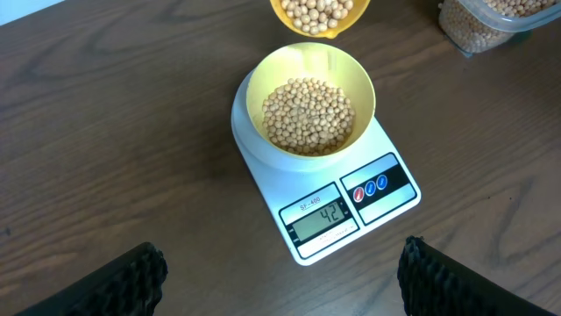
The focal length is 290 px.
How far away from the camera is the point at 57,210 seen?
31.3 centimetres

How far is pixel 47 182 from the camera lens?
0.323 meters

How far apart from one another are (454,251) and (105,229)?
1.230ft

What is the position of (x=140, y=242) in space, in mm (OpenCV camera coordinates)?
(-152, 89, 302)

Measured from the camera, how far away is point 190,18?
39.6cm

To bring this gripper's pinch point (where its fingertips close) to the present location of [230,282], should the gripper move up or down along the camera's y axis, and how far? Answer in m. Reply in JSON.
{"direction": "down", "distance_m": 0.092}

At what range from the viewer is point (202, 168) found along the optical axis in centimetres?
32.8

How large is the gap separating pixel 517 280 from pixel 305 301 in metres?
0.220

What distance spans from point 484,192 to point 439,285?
11.97 inches

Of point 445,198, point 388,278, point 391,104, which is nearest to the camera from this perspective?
point 388,278

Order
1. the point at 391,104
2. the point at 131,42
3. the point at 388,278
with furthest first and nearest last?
the point at 131,42, the point at 391,104, the point at 388,278

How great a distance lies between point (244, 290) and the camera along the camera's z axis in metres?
0.287

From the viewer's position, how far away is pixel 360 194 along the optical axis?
0.980ft

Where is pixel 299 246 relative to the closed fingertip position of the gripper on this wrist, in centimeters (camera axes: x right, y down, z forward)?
(1.8, 5.3, 18.9)

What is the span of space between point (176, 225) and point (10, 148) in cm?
22.8

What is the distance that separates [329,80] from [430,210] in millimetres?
181

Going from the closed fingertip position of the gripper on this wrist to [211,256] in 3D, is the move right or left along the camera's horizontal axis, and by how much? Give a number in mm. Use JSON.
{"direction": "left", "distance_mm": 73}

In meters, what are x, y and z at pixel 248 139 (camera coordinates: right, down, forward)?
(-0.034, -0.020, 0.287)

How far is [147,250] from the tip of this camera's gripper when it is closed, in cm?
4.2

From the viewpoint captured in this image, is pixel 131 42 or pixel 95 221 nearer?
pixel 95 221

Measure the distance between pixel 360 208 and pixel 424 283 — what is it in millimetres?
216

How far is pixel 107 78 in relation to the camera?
0.366 m

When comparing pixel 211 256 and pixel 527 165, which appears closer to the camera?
pixel 211 256

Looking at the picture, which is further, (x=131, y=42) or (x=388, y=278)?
(x=131, y=42)

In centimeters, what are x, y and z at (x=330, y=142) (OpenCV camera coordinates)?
(4.8, -1.6, 28.4)

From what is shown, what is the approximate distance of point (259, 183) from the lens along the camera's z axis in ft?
0.979

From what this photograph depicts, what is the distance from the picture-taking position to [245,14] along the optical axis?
1.304ft
